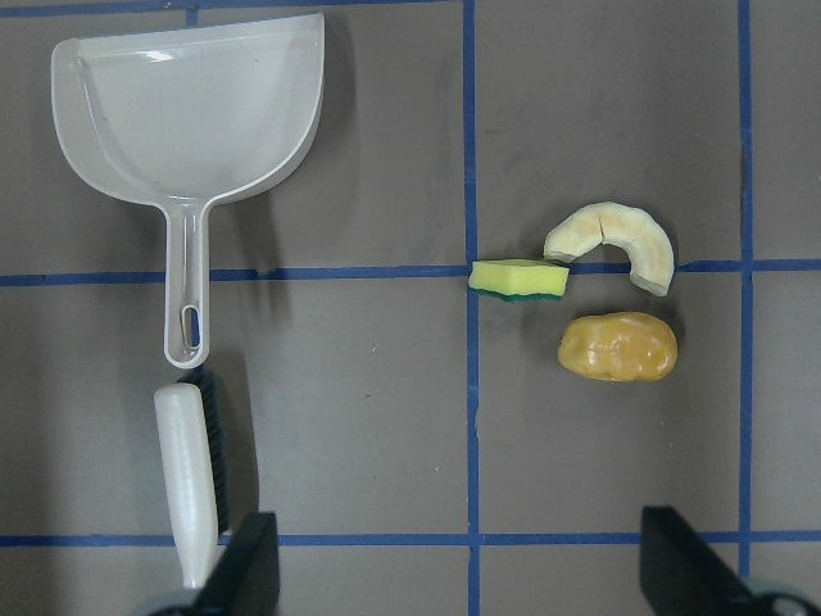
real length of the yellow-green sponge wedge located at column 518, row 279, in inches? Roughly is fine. 3 inches
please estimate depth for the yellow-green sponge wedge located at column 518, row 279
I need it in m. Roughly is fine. 0.47 metres
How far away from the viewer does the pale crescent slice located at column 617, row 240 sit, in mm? 497 millimetres
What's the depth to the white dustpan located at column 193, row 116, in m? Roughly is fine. 0.52 metres
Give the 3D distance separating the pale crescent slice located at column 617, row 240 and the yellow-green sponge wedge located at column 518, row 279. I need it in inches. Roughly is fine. 4 inches
